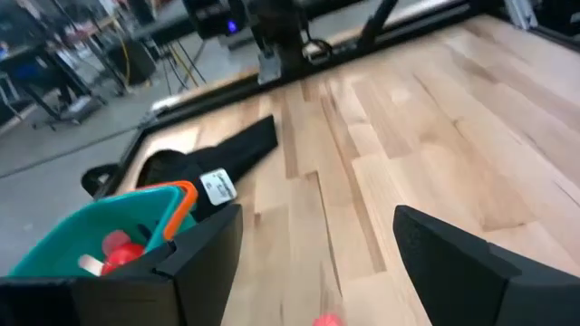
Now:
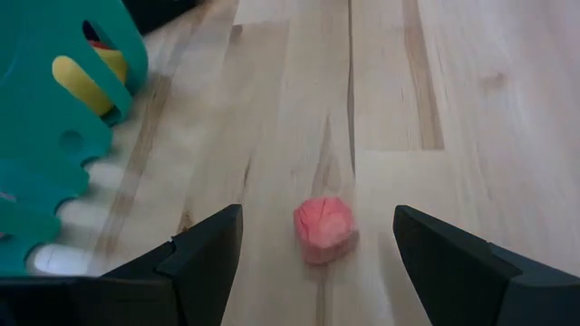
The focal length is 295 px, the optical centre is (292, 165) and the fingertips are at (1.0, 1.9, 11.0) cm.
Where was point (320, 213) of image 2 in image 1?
[324, 323]
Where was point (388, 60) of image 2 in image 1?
[347, 219]
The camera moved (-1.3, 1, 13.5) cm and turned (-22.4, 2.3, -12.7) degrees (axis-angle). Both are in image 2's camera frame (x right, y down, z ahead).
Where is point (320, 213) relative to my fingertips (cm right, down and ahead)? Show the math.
Match in image 1: (324, 323)
Lens distortion: small
Corrected for the turn = (324, 323) rotated by (22.4, -2.3, 12.7) degrees = (290, 197)
Disparity in x = 290 - 320 = -30 px
Pixels from centre = 290 - 292 = -2 px
Depth = (focal length · move right - pixels from centre · move ahead) / disparity = (295 · (-1.3) - (-2) · 13.5) / (-30) = (-383.5 - (-27)) / (-30) = -356.5 / (-30) = 11.9 cm
Right of the camera = (x - centre x) · depth / focal length = (320 - 292) · 11.9 / 295 = 1.1 cm
Down from the camera = (y - centre y) · depth / focal length = (213 - 165) · 11.9 / 295 = 1.9 cm
From the fingertips = (right, down, depth) - fingertips = (1.1, 1.9, 11.9) - (1.0, 1.9, 11.0) = (0.1, 0.0, 0.9) cm
Would the fingertips close on that exact spot? maybe
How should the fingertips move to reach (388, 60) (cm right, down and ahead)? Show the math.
Match in image 1: (347, 219)
Lens distortion: small
Corrected for the turn = (347, 219) rotated by (22.4, -2.3, 12.7) degrees = (334, 113)
Disparity in x = 334 - 388 = -54 px
Pixels from centre = 334 - 292 = 42 px
Depth = (focal length · move right - pixels from centre · move ahead) / disparity = (295 · (-1.3) - 42 · 13.5) / (-54) = (-383.5 - 567) / (-54) = -950.5 / (-54) = 17.6 cm
Right of the camera ≈ 5.8 cm
Down from the camera ≈ -6.4 cm
From the fingertips = (right, down, depth) - fingertips = (5.8, -6.4, 17.6) - (1.0, 1.9, 11.0) = (4.8, -8.3, 6.6) cm
Would the fingertips close on that exact spot? no
